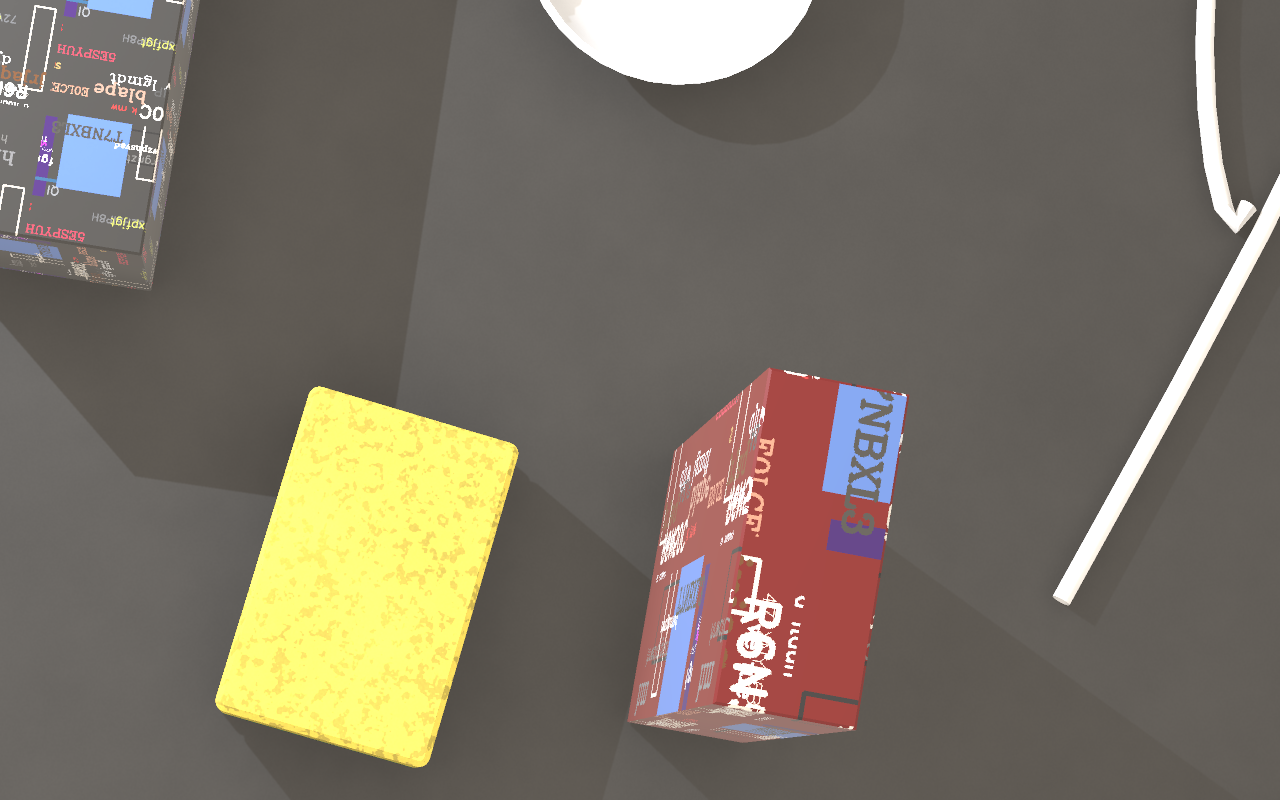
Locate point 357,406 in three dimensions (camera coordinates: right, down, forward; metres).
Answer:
(-0.094, 0.002, 0.902)

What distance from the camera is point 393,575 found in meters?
0.895

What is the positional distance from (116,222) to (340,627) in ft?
0.492

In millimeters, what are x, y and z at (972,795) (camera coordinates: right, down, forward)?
(116, 138, 946)

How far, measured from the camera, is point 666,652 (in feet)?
2.839

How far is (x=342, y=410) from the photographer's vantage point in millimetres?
901

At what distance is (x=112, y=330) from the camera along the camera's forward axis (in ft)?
3.054

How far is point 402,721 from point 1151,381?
29.7cm

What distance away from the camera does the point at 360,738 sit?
88.6cm

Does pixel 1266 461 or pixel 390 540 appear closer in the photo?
pixel 390 540

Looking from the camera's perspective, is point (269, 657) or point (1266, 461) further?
point (1266, 461)

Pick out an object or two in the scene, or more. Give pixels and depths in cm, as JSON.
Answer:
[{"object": "sponge", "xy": [367, 578], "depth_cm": 89.4}]

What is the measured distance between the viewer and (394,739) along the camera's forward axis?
888 millimetres

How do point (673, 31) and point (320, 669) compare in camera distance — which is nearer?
point (320, 669)

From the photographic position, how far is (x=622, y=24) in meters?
0.965

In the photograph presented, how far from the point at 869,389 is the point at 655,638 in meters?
0.169

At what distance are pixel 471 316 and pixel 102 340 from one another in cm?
12.7

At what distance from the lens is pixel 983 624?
95.5 cm
